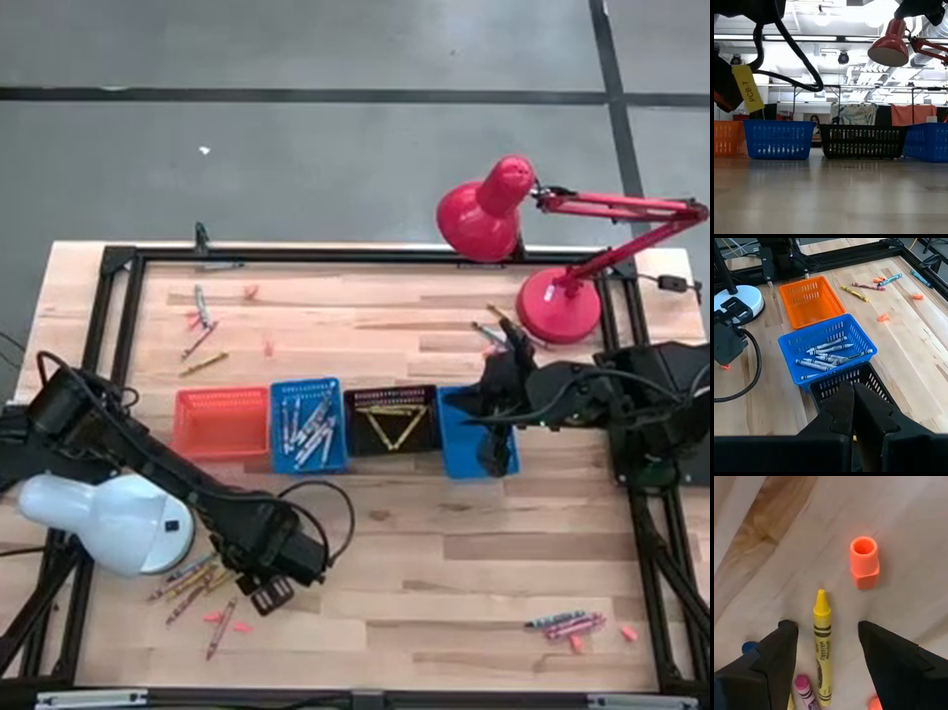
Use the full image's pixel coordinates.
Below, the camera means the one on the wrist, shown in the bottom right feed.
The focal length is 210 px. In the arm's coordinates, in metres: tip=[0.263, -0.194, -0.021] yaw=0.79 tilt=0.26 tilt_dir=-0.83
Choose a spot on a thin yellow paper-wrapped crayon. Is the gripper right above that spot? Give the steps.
Thin yellow paper-wrapped crayon: at (822, 646)
Going straight down, the gripper lands at: (832, 631)
Gap right in the picture: about -0.006 m
Gap up in the picture: about 0.001 m
Picture right, in the arm's axes = (cos(yaw), sin(yaw)) = (cos(0.79), sin(0.79)) = (0.704, 0.710)
Picture up, in the arm's axes = (-sin(yaw), cos(yaw)) = (-0.710, 0.704)
Move = gap right * picture right + gap up * picture up = -0.006 * (0.704, 0.710) + 0.001 * (-0.710, 0.704) = (-0.005, -0.004) m
Target = tip + move = (0.263, -0.194) + (-0.005, -0.004) = (0.258, -0.198) m
Length of the move = sqrt((-0.005)^2 + (-0.004)^2) = 0.006 m
Lined up (within 0.02 m)? 0.006 < 0.02, so yes
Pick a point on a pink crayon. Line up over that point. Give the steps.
Pink crayon: at (804, 690)
Going straight down, the gripper lands at: (832, 631)
Gap right in the picture: about -0.015 m
Gap up in the picture: about -0.037 m
Picture right, in the arm's axes = (cos(yaw), sin(yaw)) = (cos(0.79), sin(0.79)) = (0.704, 0.710)
Picture up, in the arm's axes = (-sin(yaw), cos(yaw)) = (-0.710, 0.704)
Move = gap right * picture right + gap up * picture up = -0.015 * (0.704, 0.710) + (-0.037) * (-0.710, 0.704) = (0.016, -0.037) m
Target = tip + move = (0.263, -0.194) + (0.016, -0.037) = (0.279, -0.231) m
Length of the move = sqrt(0.016^2 + (-0.037)^2) = 0.040 m
Already lined up (within 0.02 m)? 0.040 >= 0.02, so no
